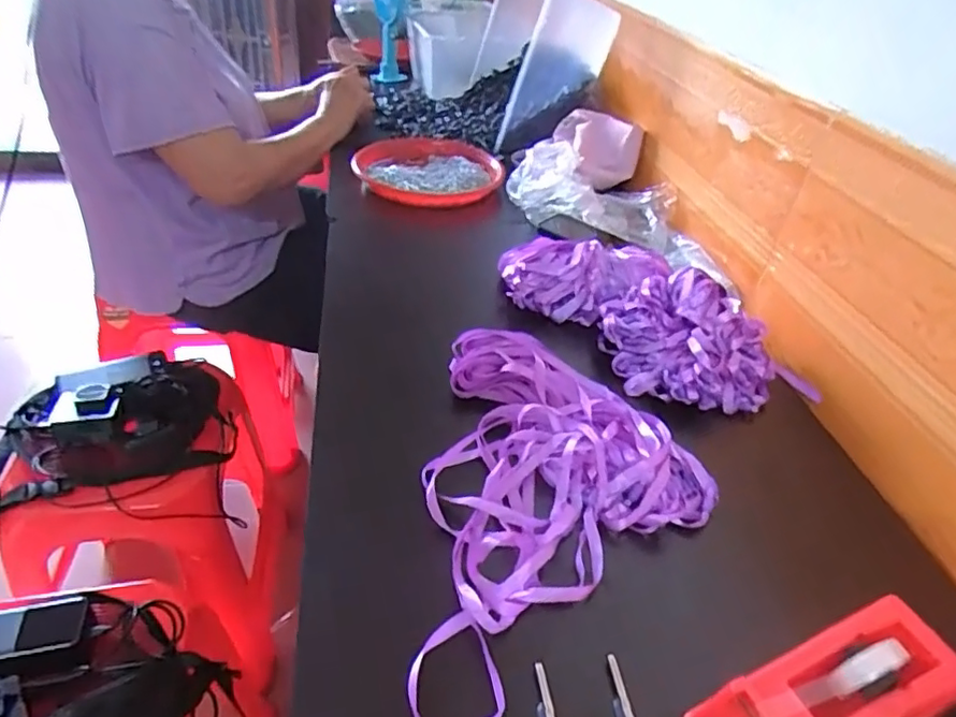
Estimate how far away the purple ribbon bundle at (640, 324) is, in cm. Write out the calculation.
Edge pixels: (499, 259), (820, 400)
True size ≈ 39.2 cm
Size in pixels = √((820 − 499)² + (400 − 259)²) = 351 px
Focal length ≈ 620 px
Distance = focal length × true size / size in pixels = 620 × 39.2 / 351 = 69.2 cm
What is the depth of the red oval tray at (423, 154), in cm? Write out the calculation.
Edge pixels: (352, 171), (504, 171)
True size ≈ 25.5 cm
Size in pixels = 504 − 352 = 152 px
Distance = focal length × true size / size in pixels = 620 × 25.5 / 152 = 104.0 cm
